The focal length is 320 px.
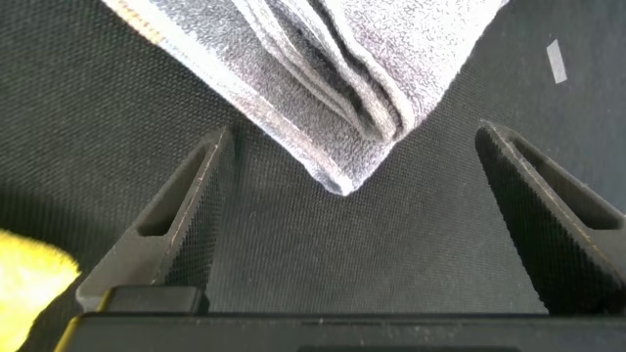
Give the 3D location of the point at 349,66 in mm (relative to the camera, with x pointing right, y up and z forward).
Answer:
(16, 41, 119)

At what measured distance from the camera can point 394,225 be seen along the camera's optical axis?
0.165 metres

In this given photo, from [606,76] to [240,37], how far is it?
11.63 inches

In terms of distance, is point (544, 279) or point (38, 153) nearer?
point (544, 279)

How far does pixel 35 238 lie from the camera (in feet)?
0.346

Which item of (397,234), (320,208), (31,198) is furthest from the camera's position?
(397,234)

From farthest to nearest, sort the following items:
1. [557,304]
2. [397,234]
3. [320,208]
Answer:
[397,234] → [320,208] → [557,304]

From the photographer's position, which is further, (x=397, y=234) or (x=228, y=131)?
(x=397, y=234)

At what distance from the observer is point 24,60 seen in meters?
0.103

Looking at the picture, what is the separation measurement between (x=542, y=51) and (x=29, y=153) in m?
0.284

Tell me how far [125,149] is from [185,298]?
7.8 centimetres

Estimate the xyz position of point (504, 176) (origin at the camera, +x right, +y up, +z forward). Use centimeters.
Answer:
(5.9, -0.1, 9.4)

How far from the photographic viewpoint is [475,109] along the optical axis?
0.186 meters

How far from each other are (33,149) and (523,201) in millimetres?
153

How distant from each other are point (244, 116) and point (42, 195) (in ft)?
0.247

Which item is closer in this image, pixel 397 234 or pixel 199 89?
pixel 199 89

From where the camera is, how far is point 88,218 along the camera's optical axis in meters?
0.111

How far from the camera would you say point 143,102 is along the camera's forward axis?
11.7 cm

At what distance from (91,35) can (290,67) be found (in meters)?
0.071

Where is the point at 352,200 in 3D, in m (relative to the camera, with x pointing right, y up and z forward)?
(0.022, -0.013, 0.153)

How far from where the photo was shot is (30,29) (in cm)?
10.3

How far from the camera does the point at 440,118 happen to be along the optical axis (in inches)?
6.87

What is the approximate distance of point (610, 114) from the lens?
256mm
